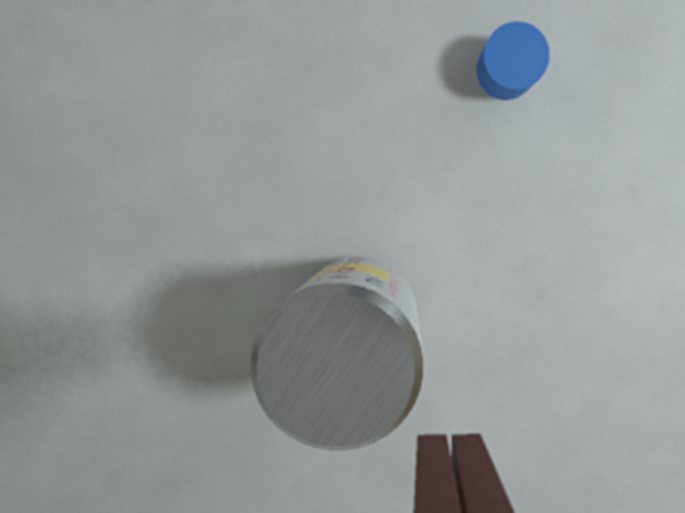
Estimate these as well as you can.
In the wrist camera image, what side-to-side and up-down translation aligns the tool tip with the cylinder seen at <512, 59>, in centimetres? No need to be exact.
5 right; 14 up

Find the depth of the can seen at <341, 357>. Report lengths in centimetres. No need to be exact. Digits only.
20

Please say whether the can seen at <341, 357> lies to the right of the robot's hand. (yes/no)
No

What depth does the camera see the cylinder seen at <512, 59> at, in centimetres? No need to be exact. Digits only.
27

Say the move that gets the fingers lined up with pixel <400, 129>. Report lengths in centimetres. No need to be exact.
1 left; 11 up

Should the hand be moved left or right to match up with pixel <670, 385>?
right

